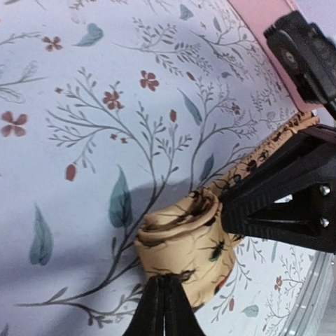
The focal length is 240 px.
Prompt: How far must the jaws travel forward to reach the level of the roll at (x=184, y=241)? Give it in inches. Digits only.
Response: 0.6

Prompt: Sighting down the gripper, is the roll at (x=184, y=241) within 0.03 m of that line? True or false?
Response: true

